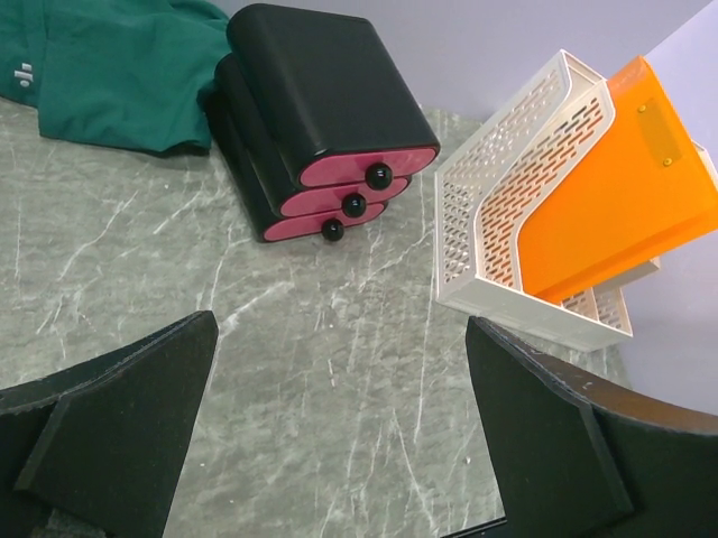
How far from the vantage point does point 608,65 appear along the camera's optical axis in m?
0.843

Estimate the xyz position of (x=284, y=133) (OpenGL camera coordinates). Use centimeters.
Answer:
(-7.1, 13.5, -42.8)

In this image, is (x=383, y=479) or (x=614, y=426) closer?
(x=614, y=426)

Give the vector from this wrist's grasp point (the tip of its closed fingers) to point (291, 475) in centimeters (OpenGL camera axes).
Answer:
(-6.2, -19.1, -29.8)

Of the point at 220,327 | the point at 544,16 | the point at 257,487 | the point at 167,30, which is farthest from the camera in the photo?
the point at 544,16

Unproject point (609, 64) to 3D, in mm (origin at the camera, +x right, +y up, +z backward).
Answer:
(488, 402, -840)

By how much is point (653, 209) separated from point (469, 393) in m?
0.322

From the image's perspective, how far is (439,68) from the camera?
78.7 cm

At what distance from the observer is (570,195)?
60.4 centimetres

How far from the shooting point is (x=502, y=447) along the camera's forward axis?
113 mm

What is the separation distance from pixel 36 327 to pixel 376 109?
393mm

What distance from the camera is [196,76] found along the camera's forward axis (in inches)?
20.57

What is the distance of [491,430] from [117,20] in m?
0.583

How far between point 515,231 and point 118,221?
525 mm

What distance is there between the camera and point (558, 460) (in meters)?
0.081

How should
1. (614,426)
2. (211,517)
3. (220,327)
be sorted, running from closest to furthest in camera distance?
(614,426) < (211,517) < (220,327)

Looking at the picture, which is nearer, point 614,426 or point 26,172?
point 614,426

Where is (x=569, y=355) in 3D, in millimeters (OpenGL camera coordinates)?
(358, -142, -738)

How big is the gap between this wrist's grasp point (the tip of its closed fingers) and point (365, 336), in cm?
41.7

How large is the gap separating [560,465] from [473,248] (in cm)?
53.6

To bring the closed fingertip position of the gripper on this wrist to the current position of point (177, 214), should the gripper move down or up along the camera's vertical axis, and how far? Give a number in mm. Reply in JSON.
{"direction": "up", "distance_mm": 85}

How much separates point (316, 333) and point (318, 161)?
21.2 cm

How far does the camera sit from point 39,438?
0.226 feet

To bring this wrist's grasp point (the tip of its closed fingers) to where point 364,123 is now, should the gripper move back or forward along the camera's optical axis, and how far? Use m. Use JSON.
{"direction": "forward", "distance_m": 0.300}

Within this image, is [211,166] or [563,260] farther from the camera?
[563,260]

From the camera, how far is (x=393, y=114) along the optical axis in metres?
0.478

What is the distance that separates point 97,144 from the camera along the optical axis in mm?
491
